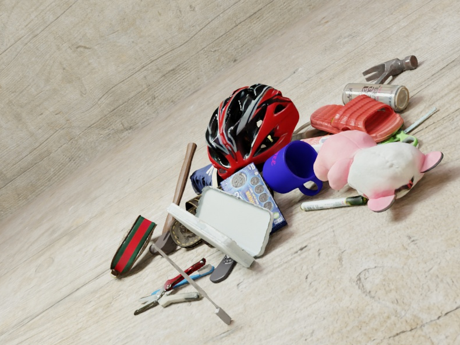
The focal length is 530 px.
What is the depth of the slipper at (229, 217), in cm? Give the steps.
Edges: (196, 205), (270, 236)
Real size across the view ≈ 16.9 cm
Size in pixels = √((270 − 196)² + (236 − 205)²) = 80 px
Depth = focal length × real size / size in pixels = 530 × 16.9 / 80 = 112.0 cm
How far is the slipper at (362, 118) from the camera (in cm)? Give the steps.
Edges: (318, 108), (402, 124)
Real size across the view ≈ 17.8 cm
Size in pixels = √((402 − 318)² + (124 − 108)²) = 86 px
Depth = focal length × real size / size in pixels = 530 × 17.8 / 86 = 109.7 cm
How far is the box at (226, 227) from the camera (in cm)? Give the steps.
Edges: (170, 204), (253, 260)
Real size across the view ≈ 19.0 cm
Size in pixels = √((253 − 170)² + (260 − 204)²) = 100 px
Depth = focal length × real size / size in pixels = 530 × 19.0 / 100 = 100.7 cm
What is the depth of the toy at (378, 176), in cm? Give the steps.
Edges: (317, 151), (421, 178)
Real size across the view ≈ 17.6 cm
Size in pixels = √((421 − 317)² + (178 − 151)²) = 107 px
Depth = focal length × real size / size in pixels = 530 × 17.6 / 107 = 87.2 cm
